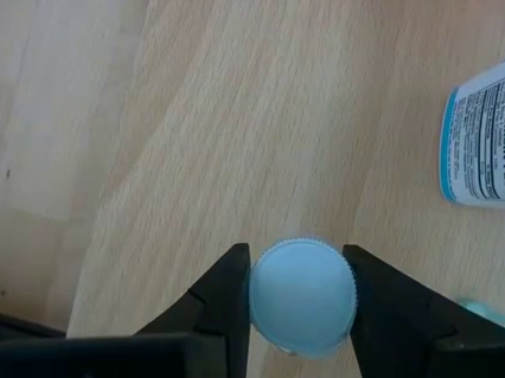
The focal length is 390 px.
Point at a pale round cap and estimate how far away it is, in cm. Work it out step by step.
Position in the image: (302, 290)
Endpoints: (302, 238), (302, 356)
Size in pixels = 356 - 238 = 118 px
Physical size ≈ 2.7 cm
Depth = focal length × physical size / size in pixels = 390 × 2.7 / 118 = 8.9 cm
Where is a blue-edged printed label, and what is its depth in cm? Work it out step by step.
Position in the image: (481, 181)
Endpoints: (487, 205), (488, 70)
Size in pixels = √((488 - 487)² + (205 - 70)²) = 135 px
Physical size ≈ 4.6 cm
Depth = focal length × physical size / size in pixels = 390 × 4.6 / 135 = 13.3 cm
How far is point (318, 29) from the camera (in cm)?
16.1
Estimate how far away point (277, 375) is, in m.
0.16
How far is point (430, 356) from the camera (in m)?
0.06
